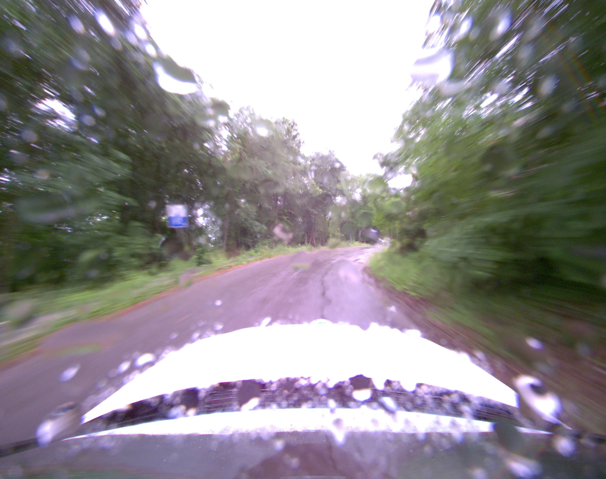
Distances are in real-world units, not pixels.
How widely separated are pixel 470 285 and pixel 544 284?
1.20m

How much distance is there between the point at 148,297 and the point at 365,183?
29.5 feet

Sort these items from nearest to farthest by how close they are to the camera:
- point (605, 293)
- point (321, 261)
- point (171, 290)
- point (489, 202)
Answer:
point (605, 293)
point (489, 202)
point (171, 290)
point (321, 261)

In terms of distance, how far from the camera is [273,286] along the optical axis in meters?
7.40

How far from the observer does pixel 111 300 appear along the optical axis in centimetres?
517

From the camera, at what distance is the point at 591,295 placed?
3.10 meters

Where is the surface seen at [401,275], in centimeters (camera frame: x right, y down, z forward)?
(290, 114, 701)

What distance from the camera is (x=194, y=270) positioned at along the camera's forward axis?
877 cm

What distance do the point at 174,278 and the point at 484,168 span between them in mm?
8889

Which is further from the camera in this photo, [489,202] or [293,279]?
[293,279]

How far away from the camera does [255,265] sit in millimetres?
12779

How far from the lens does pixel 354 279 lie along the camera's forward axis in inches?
331

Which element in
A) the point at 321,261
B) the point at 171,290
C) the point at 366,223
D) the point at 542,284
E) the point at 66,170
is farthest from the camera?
the point at 366,223

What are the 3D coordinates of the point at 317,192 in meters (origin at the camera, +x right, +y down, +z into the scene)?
(1.34, -5.88, 29.85)

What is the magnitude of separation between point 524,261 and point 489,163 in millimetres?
2138

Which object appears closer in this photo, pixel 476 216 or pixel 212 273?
pixel 476 216

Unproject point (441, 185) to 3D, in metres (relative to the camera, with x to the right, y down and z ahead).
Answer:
(4.23, -1.63, 7.13)

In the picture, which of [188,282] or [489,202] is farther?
[188,282]

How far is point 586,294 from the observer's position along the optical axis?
3.14 metres

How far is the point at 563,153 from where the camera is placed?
2.49 m

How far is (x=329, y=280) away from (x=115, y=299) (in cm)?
605

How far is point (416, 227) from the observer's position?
9.34 m

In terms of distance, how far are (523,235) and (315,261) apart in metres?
12.7
